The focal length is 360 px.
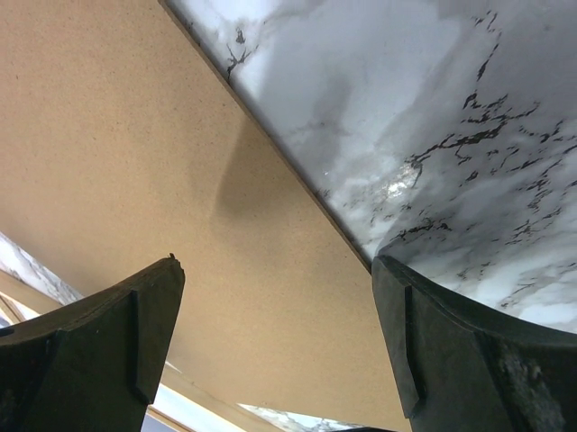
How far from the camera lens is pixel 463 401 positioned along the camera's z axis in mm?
73

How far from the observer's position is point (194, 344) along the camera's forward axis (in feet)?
1.04

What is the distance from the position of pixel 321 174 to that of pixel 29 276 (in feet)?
1.34

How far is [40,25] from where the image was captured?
0.13 m

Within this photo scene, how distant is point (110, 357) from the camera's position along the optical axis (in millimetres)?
90

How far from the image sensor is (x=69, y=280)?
1.105 feet

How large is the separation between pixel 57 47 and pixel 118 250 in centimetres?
14.3

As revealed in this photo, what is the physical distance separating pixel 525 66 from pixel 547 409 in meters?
0.07

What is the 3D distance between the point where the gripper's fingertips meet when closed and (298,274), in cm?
3.0

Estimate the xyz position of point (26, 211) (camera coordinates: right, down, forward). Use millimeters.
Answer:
(-198, -4, 262)

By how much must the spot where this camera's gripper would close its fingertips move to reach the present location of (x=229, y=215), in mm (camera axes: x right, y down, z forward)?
(-23, -21, 16)

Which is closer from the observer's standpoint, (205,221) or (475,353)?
(475,353)

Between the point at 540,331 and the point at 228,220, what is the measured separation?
0.420ft

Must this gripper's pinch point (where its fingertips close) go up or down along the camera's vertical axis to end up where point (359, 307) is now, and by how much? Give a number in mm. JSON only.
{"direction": "down", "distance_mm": 25}

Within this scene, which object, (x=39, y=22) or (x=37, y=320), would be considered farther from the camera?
(x=39, y=22)

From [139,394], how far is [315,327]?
11.7 centimetres

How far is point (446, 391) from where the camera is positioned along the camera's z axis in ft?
0.27

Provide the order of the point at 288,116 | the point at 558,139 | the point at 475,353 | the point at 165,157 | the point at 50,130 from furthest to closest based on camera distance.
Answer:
the point at 50,130 → the point at 165,157 → the point at 288,116 → the point at 558,139 → the point at 475,353

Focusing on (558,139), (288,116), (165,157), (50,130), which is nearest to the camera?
(558,139)

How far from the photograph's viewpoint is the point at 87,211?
0.725ft

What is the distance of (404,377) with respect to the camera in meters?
0.11

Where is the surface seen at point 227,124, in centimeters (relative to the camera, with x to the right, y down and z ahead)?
(-2.3, -3.4, 12.9)

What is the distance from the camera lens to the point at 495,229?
11.8 centimetres

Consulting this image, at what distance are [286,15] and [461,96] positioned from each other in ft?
0.17

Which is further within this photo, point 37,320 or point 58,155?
point 58,155

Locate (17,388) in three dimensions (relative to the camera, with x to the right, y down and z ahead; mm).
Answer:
(-47, 29, 60)

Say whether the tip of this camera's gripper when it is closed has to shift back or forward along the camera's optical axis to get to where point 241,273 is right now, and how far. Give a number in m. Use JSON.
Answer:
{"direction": "forward", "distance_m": 0.048}
